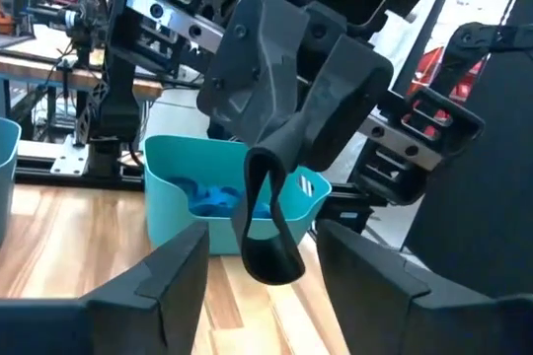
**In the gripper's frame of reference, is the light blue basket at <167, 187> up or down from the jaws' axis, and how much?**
8.7 cm down

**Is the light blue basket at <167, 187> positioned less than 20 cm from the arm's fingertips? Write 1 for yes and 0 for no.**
0

